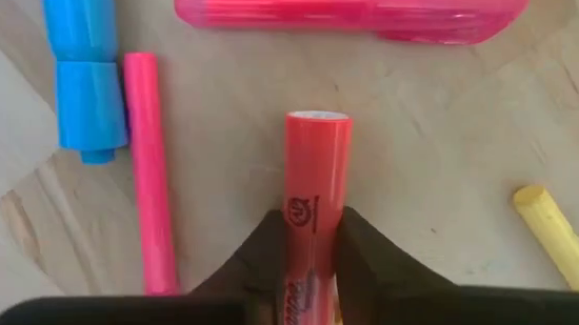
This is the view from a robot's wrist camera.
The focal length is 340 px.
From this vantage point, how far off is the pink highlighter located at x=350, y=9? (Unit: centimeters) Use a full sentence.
The camera sees the pink highlighter located at x=350, y=9 at a depth of 8.8 centimeters.
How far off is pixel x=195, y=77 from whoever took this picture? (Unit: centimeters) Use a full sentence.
Looking through the camera, pixel x=195, y=77 is about 9.9 centimeters away.
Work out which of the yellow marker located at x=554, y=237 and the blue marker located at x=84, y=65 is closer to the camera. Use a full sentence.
Out of the yellow marker located at x=554, y=237 and the blue marker located at x=84, y=65, closest to the camera is the blue marker.
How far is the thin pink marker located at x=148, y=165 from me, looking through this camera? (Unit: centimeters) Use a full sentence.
The thin pink marker located at x=148, y=165 lies at roughly 9.9 centimeters from the camera.
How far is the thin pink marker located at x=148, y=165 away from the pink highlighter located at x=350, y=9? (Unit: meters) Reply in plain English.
Straight-line distance, the thin pink marker located at x=148, y=165 to the pink highlighter located at x=350, y=9: 0.071 meters.
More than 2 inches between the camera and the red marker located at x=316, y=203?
yes
